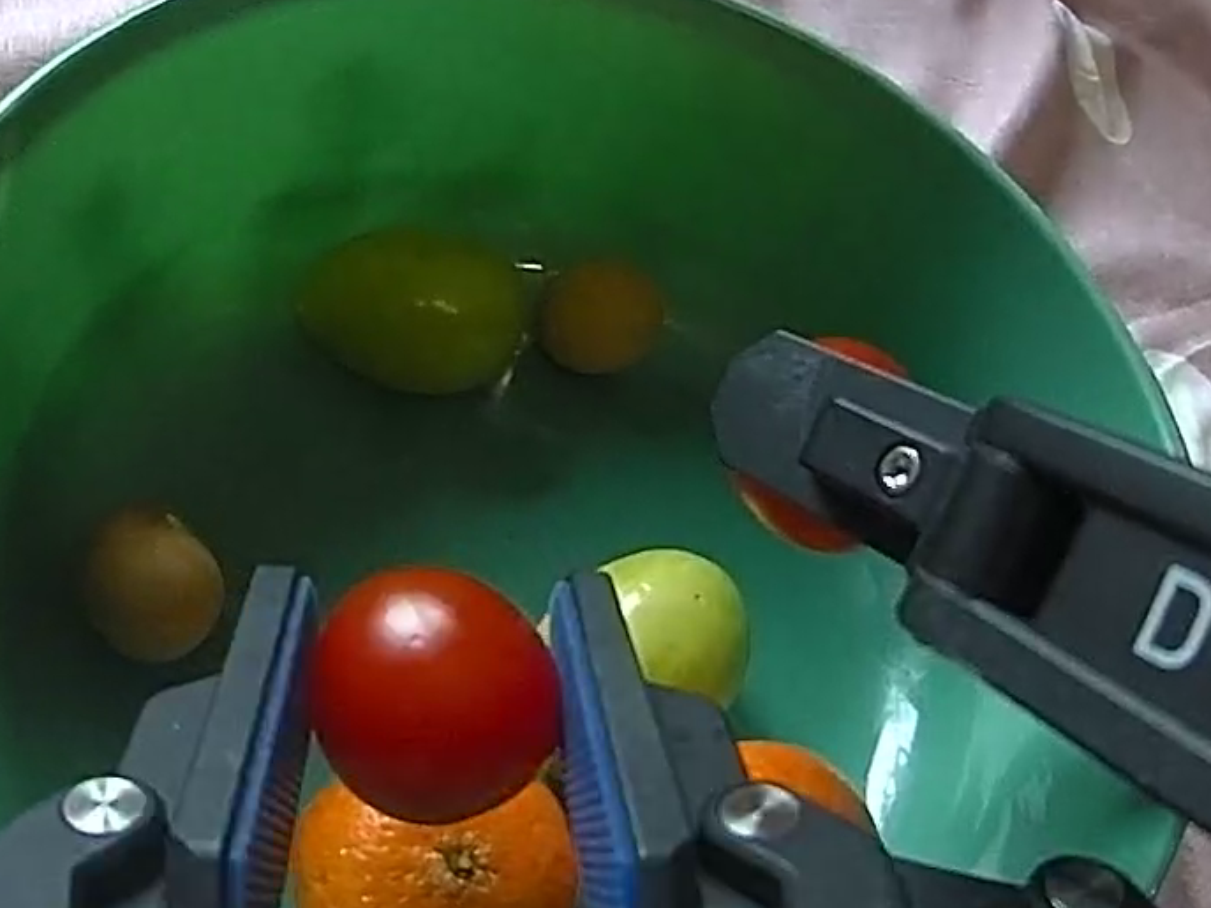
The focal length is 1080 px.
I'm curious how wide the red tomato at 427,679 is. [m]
0.027 meters

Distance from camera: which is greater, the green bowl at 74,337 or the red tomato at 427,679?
the green bowl

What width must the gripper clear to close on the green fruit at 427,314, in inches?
1.2 inches

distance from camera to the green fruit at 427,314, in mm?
207 millimeters

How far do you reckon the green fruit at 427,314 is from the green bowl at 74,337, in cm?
6.6 centimeters

